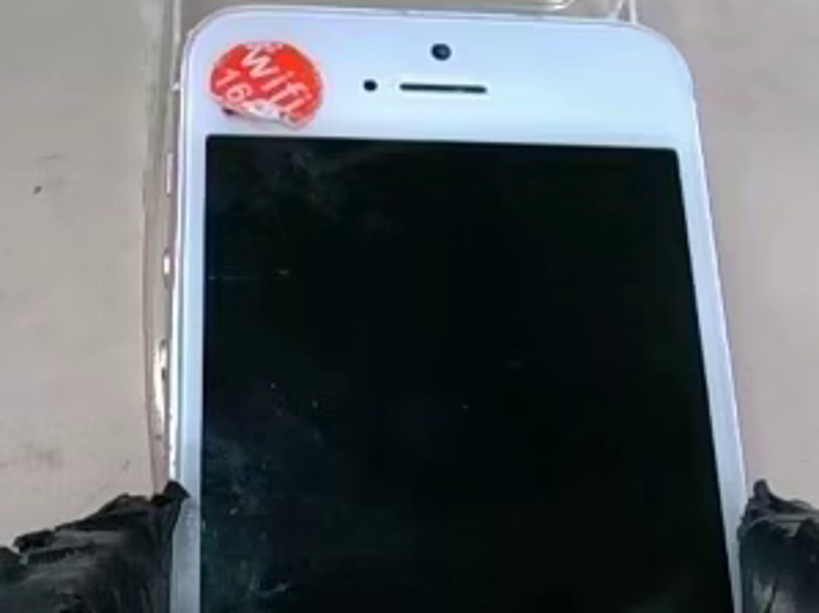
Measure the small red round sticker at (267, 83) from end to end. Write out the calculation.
Physical span: about 1.2 cm
Opposite edges: (209, 83), (321, 83)
Apparent span = 321 - 209 = 112 px
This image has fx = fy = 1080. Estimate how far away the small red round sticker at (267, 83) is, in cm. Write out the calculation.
Depth = focal length * physical span / apparent span = 1080 * 1.2 / 112 = 11.6 cm
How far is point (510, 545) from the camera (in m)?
0.099
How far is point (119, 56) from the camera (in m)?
0.124
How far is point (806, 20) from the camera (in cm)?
13.9
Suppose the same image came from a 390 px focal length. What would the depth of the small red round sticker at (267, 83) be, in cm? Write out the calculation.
Depth = focal length * physical span / apparent span = 390 * 1.2 / 112 = 4.2 cm
